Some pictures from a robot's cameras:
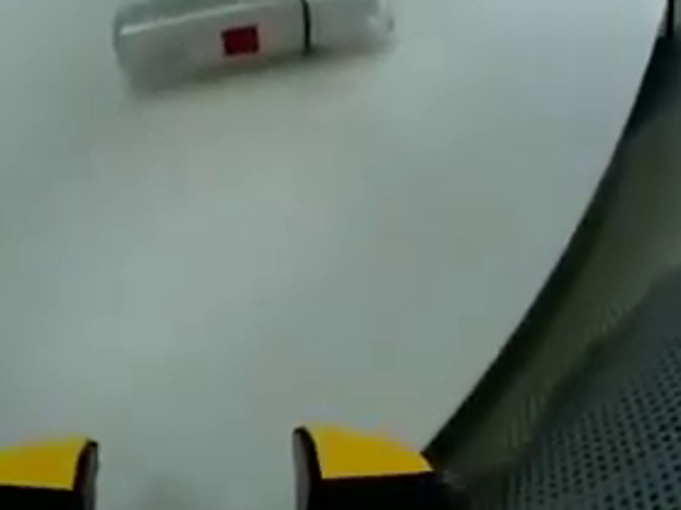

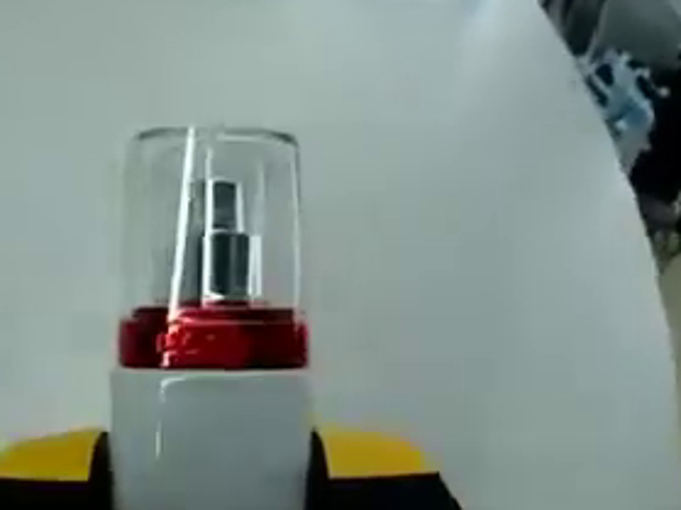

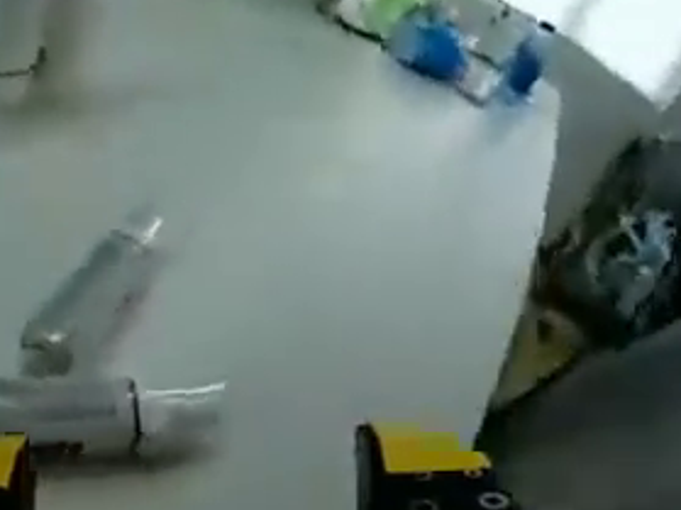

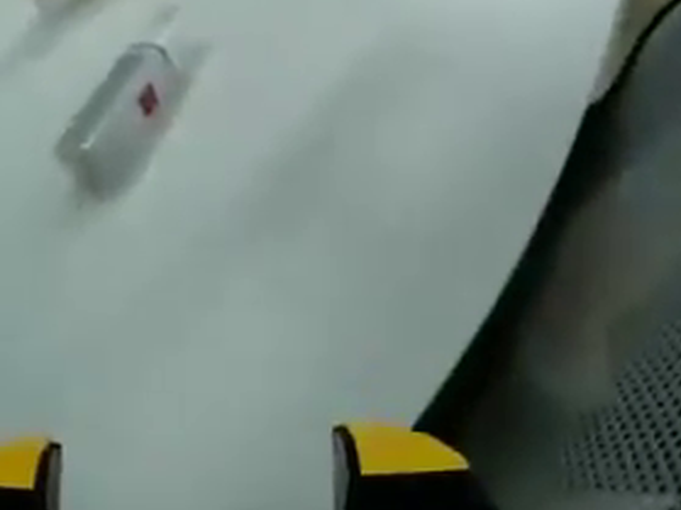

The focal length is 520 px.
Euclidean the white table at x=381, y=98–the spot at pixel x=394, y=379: 14.2 centimeters
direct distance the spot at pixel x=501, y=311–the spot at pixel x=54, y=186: 22.6 centimeters
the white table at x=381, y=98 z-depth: 25.4 centimeters
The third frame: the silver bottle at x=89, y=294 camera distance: 21.0 centimeters
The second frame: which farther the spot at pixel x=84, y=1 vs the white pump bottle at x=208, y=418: the spot at pixel x=84, y=1
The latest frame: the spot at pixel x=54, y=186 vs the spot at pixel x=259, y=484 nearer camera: the spot at pixel x=259, y=484
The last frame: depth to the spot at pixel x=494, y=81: 25.5 centimeters
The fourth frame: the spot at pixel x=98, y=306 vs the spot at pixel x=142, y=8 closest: the spot at pixel x=98, y=306
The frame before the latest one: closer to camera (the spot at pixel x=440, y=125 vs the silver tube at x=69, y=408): the silver tube at x=69, y=408
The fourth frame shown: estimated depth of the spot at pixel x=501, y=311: 19.6 centimeters
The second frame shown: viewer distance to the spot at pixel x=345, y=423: 18.9 centimeters
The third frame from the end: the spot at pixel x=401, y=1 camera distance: 49.7 centimeters
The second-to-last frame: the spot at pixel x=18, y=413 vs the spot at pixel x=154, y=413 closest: the spot at pixel x=18, y=413
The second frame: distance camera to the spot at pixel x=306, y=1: 40.2 centimeters
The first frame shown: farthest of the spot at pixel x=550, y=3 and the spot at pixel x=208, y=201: the spot at pixel x=550, y=3
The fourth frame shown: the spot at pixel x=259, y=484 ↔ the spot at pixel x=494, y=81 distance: 21.8 centimeters
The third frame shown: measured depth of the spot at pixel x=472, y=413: 31.6 centimeters
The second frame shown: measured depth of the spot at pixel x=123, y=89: 24.3 centimeters
